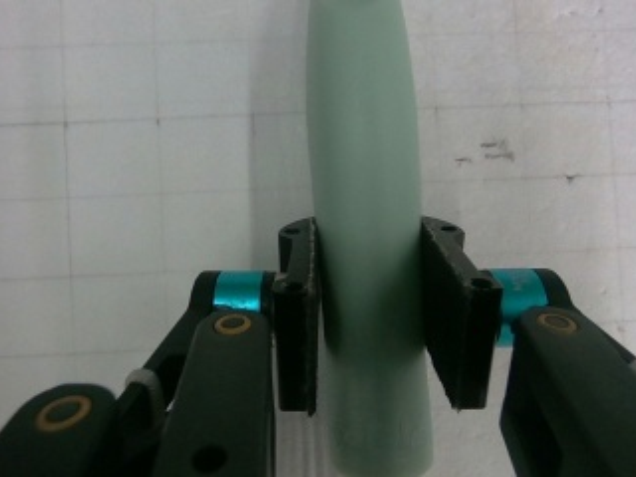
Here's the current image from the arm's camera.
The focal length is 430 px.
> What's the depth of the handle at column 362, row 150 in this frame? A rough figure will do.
~8 centimetres
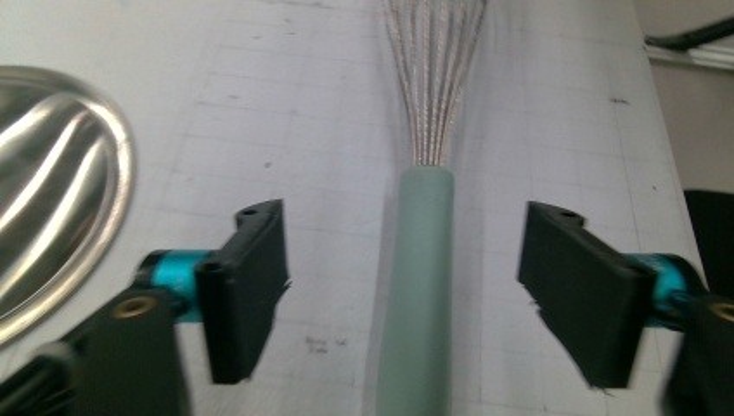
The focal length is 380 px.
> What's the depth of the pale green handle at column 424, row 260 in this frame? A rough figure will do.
~14 centimetres
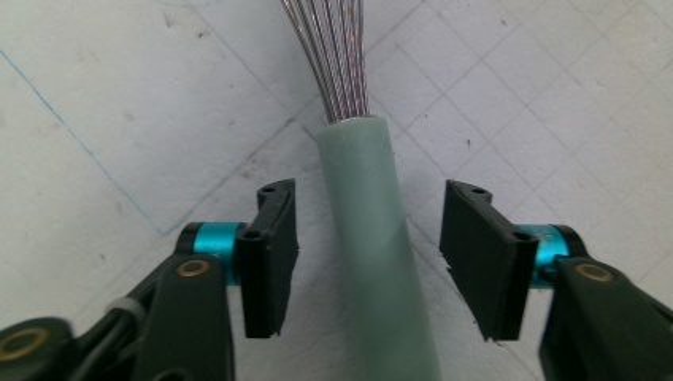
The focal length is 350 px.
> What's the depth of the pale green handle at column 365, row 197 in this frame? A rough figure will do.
~10 centimetres
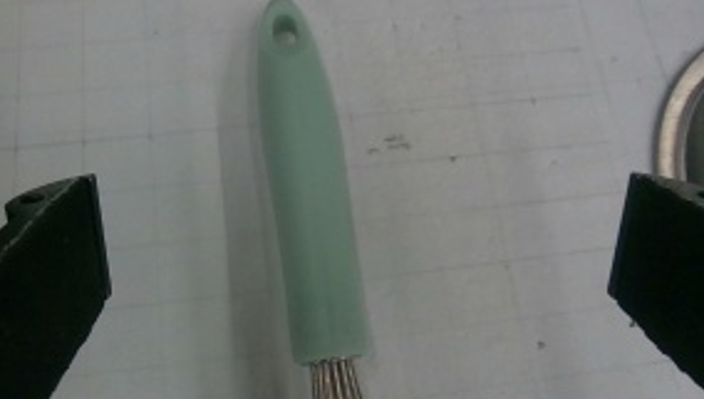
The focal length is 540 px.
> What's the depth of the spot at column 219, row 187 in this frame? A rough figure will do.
~19 centimetres
